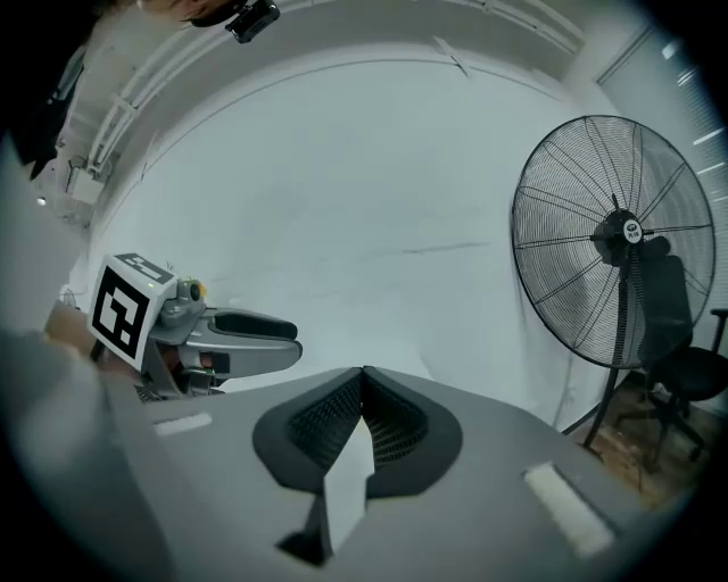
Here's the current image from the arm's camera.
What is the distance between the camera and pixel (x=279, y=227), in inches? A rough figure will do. 21 in
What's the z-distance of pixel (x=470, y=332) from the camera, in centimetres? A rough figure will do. 47 cm
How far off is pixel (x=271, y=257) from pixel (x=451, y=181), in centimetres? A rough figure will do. 64 cm
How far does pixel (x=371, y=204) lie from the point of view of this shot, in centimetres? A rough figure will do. 50 cm
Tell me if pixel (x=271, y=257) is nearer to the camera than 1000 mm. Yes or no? yes
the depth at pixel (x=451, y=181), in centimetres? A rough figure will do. 48 cm
